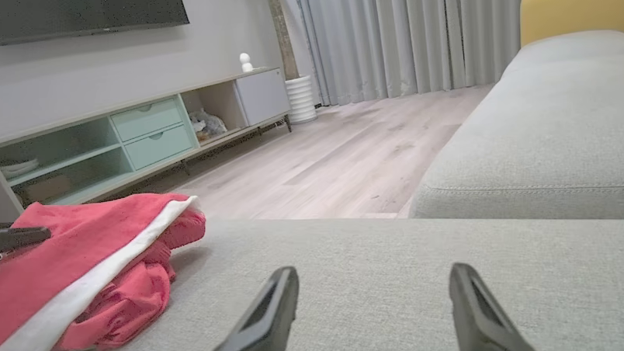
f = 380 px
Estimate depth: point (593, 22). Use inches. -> Its depth is about 86.2 inches.
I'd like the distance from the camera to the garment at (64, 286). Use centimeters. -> 30.5 centimeters or so.
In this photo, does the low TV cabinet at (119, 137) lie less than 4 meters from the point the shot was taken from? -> yes
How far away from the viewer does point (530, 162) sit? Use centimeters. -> Roughly 52.1 centimeters.
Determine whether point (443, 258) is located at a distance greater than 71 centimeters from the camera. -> no
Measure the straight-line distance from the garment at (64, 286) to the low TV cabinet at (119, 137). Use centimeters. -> My estimate is 198.5 centimeters.
